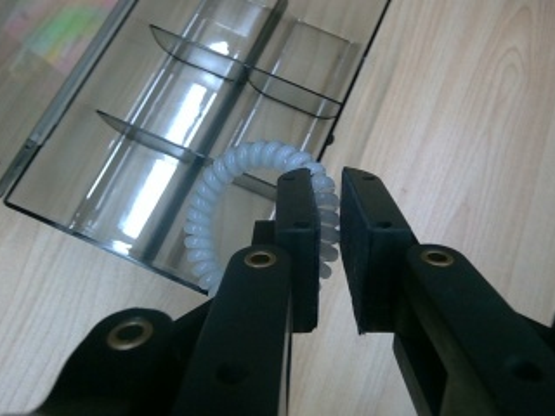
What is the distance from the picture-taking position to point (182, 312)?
0.206m

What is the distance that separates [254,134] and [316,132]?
38 millimetres

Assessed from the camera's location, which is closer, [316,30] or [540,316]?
[540,316]

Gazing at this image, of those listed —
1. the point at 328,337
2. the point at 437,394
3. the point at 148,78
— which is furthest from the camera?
the point at 148,78

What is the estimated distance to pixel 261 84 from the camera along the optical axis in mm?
224

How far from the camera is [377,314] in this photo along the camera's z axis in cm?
8.5

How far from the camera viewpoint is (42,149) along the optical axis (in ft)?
0.742

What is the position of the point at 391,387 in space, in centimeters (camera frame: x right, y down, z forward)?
(6.1, 9.7, 19.8)

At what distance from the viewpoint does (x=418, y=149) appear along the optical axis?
22.9 cm

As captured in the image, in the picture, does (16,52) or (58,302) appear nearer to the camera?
(58,302)

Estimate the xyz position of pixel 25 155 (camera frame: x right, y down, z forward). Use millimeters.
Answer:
(-117, -25, 181)

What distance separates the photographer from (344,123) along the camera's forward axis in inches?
9.13

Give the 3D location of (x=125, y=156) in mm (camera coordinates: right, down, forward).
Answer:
(-89, -30, 226)

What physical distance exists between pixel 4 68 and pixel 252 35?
153 mm

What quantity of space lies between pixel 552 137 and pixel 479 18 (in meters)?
0.096

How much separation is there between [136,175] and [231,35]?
0.109 meters

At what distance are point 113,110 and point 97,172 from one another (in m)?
0.039

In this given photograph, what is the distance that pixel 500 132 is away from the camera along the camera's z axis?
232mm

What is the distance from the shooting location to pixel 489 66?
243 mm

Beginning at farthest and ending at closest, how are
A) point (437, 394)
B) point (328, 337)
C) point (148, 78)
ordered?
point (148, 78) > point (328, 337) > point (437, 394)

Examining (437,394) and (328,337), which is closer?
(437,394)

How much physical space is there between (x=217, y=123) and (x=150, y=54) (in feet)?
0.209

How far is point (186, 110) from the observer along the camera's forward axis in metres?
0.232
